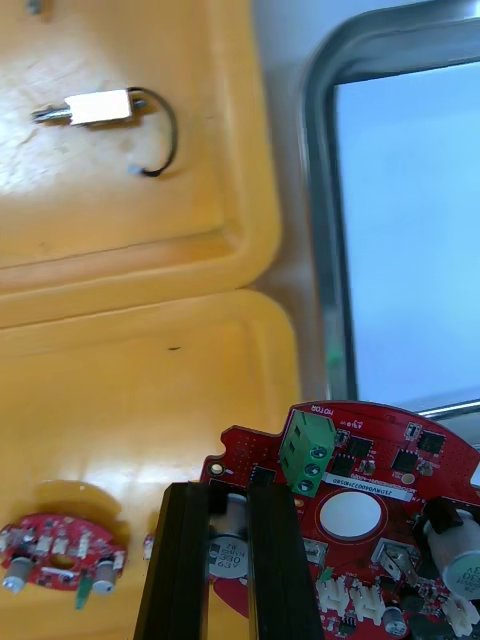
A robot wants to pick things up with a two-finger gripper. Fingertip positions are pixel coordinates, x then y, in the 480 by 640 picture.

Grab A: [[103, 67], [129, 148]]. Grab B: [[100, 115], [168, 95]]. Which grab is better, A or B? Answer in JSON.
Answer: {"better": "A", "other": "finger_hits_object"}

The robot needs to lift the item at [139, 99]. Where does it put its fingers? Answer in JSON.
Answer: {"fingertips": [[84, 76], [104, 148]]}

